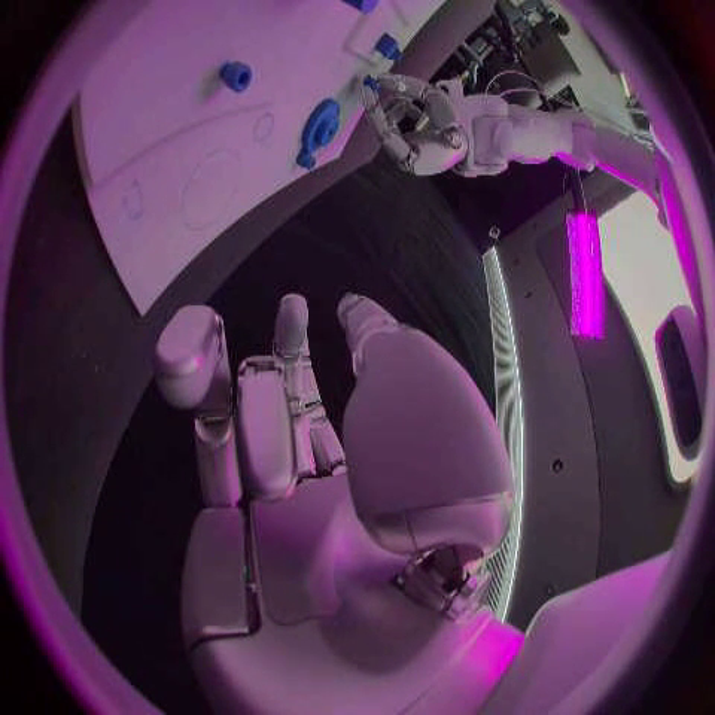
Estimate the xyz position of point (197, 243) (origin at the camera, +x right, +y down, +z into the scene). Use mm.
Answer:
(-145, -85, 143)

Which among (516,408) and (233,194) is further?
(516,408)

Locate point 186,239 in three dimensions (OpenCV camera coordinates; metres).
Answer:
(-0.142, -0.081, 0.125)

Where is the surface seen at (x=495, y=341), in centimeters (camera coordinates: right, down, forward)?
(168.2, -14.6, 200.9)

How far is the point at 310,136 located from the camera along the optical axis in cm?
17.6

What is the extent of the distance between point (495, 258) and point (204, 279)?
3.445m

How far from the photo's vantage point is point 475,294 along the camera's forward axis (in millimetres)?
2006

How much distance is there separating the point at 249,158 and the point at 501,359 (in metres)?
2.442

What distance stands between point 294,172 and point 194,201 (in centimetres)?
16.3

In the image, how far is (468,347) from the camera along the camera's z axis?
1.553 meters

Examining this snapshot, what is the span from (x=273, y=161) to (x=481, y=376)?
1968mm

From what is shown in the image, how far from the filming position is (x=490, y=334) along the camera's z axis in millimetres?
2050

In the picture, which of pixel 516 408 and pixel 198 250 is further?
pixel 516 408

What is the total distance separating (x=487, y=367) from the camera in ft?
5.816

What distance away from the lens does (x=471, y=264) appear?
216.5 cm

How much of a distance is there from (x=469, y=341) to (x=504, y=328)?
0.830m

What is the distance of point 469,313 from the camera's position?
1744 millimetres

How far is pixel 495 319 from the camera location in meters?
2.108

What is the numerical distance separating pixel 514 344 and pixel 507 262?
45.49 inches

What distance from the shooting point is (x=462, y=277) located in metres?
1.825
